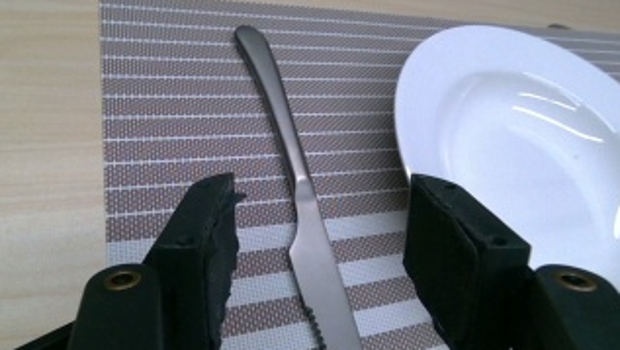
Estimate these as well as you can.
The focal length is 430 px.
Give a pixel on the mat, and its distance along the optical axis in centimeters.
<157, 100>, 21.1 cm
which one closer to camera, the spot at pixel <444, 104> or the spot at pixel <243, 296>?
the spot at pixel <243, 296>
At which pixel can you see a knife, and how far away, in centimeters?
<304, 218>, 20.2 cm
